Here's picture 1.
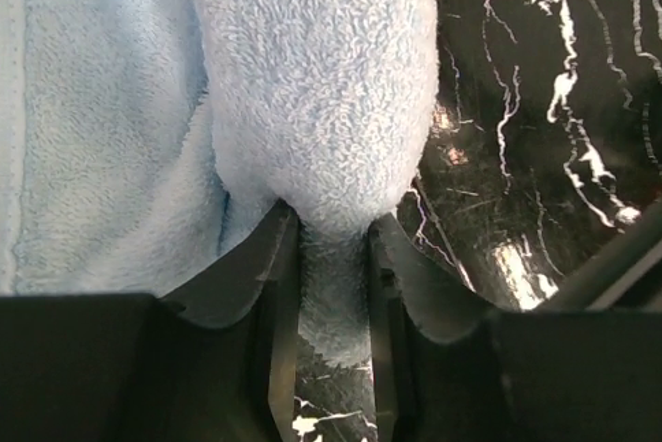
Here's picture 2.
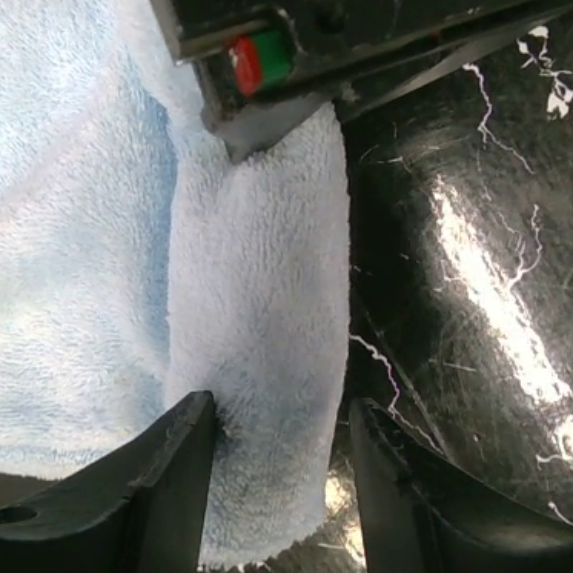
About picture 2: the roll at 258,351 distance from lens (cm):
14.9
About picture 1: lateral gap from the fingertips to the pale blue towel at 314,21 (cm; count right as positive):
-0.4
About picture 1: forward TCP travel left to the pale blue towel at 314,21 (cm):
1.0
